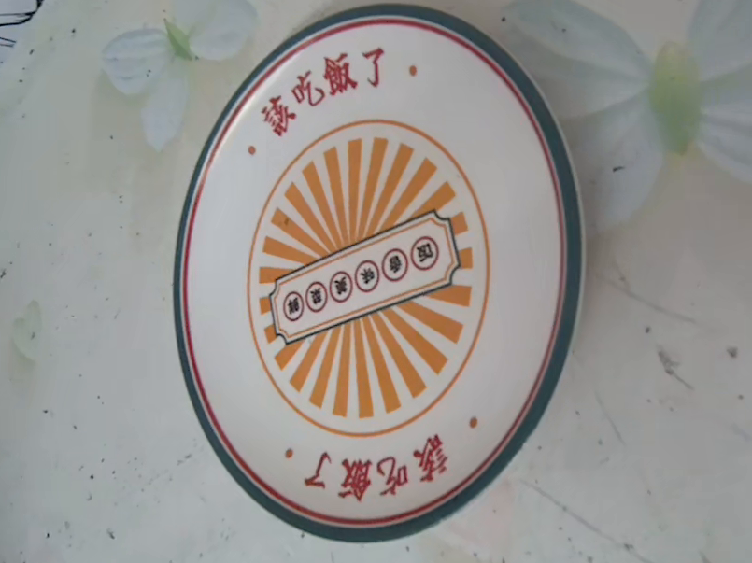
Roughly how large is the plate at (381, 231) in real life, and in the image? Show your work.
True size ≈ 17.5 cm
Edge pixels: (378, 7), (378, 538)
Size in the image = 538 − 7 = 531 px
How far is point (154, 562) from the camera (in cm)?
29.9
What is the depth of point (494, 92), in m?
0.205
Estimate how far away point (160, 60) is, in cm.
32.4
